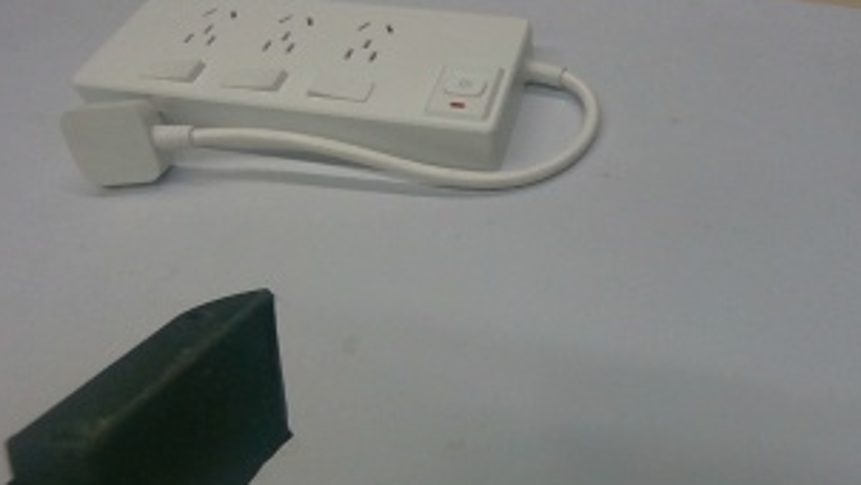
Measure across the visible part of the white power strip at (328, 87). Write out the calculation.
Real size: about 25.0 cm
Endpoints: (78, 86), (588, 90)
Apparent size = sqrt((588 - 78)^2 + (90 - 86)^2) = 510 px
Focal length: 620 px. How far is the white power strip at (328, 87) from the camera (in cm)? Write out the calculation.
Depth = focal length * real size / apparent size = 620 * 25.0 / 510 = 30.4 cm
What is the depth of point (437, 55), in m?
0.300
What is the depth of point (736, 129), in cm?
30.2
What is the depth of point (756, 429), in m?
0.215
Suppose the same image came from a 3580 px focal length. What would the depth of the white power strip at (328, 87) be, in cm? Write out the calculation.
Depth = focal length * real size / apparent size = 3580 * 25.0 / 510 = 175.5 cm
